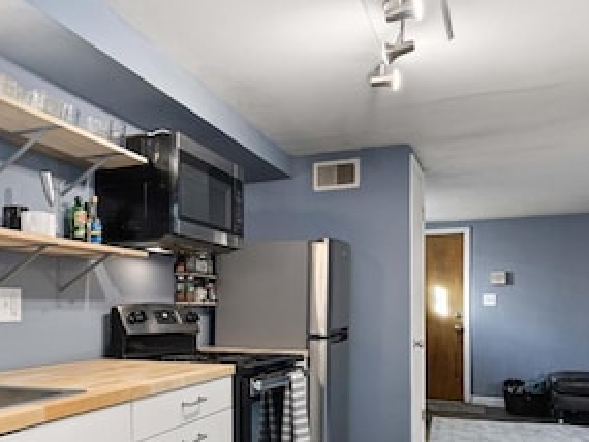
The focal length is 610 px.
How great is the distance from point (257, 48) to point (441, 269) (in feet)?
20.1

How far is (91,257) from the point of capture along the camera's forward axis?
2.40 m

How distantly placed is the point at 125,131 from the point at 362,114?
1.40 m

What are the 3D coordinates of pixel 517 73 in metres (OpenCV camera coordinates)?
(0.98, -0.65, 3.26)

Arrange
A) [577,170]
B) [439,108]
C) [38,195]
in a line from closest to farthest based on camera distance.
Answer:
[38,195] → [439,108] → [577,170]

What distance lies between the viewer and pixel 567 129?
432 cm

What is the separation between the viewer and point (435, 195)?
645 centimetres

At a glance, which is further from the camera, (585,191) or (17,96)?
(585,191)

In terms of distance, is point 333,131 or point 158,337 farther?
point 333,131

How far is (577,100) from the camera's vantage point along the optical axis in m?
3.73

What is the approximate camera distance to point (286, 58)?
9.32ft

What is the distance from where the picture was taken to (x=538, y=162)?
522 cm

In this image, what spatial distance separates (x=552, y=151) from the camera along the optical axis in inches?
193

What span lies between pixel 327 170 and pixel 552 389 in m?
3.83

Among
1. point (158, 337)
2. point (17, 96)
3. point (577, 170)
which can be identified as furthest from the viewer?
point (577, 170)

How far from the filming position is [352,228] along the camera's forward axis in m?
4.39

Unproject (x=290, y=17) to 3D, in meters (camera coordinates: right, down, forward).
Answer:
(-0.04, -0.75, 2.48)

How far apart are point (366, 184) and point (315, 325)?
3.99 ft

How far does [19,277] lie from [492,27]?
206 centimetres

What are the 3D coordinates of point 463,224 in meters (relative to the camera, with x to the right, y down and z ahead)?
(2.02, 0.09, 8.40)

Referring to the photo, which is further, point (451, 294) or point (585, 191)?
point (451, 294)

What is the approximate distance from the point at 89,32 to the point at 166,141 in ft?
2.20

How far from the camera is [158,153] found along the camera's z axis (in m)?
2.67
